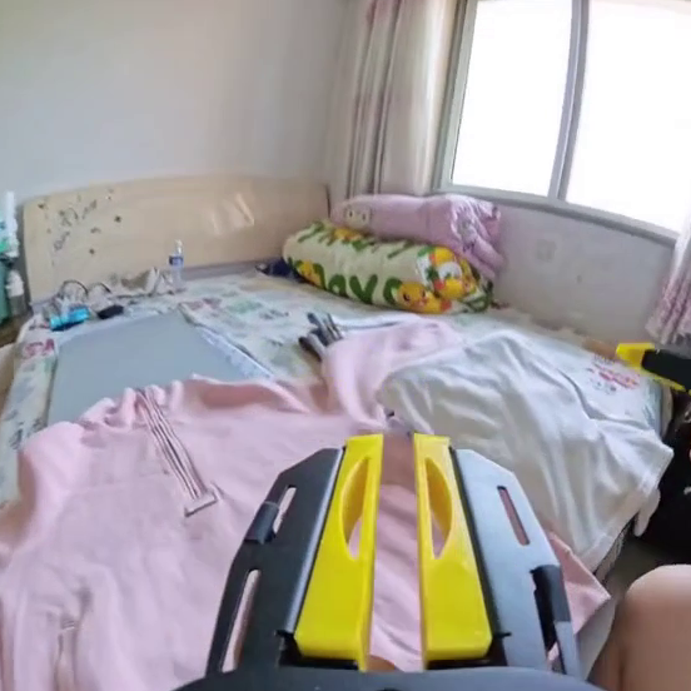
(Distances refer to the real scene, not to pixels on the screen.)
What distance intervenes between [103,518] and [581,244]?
6.455 feet

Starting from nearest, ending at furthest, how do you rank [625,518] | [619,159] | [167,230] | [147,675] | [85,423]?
[147,675] < [625,518] < [85,423] < [619,159] < [167,230]

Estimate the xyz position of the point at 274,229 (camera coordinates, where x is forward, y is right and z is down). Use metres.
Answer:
(2.545, -0.524, -0.853)

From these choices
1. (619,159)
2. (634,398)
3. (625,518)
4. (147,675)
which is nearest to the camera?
(147,675)

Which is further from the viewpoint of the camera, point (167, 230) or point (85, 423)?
point (167, 230)

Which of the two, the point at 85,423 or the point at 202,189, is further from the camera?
the point at 202,189

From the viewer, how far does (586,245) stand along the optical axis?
56.92 inches

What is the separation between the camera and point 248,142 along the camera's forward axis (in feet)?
7.351

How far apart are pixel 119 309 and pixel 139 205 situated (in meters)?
0.832

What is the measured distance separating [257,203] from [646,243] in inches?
91.86

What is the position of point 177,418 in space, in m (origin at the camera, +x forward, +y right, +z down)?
(0.601, -0.311, 0.119)

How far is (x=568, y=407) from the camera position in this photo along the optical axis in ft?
1.492

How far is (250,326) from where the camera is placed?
1215 mm

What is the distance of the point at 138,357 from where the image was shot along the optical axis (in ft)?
3.092

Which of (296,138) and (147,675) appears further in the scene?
(296,138)

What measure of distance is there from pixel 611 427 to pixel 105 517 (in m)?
0.746

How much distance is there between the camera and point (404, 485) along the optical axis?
1.394 feet

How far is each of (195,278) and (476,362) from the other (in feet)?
6.755

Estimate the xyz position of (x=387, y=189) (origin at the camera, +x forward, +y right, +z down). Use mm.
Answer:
(2194, 238, -1016)

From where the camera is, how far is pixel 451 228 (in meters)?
1.500

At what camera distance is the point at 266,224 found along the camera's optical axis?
2.493 m

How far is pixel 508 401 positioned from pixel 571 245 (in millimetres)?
1482

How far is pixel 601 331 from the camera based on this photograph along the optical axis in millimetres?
1412
